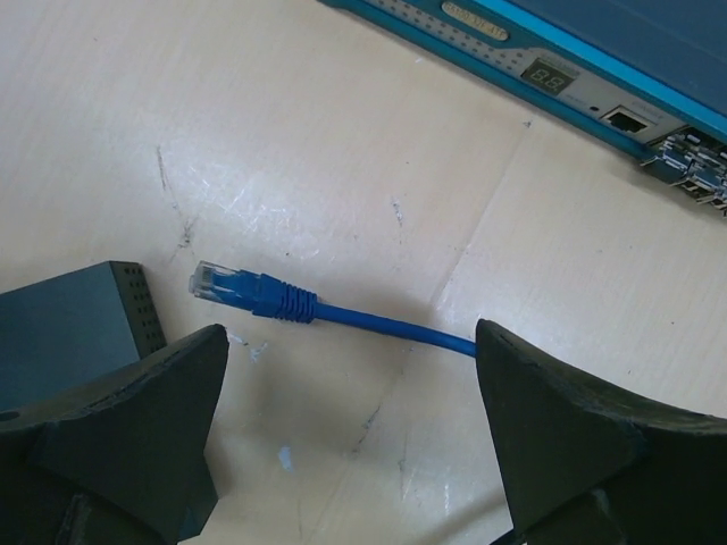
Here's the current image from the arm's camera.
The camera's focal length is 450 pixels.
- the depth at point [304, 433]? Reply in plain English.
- Depth: 177 mm.
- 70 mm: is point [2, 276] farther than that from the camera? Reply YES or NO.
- YES
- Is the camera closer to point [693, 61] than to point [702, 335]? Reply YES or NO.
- YES
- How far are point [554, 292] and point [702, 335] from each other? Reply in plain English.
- Roughly 69 mm in a straight line.
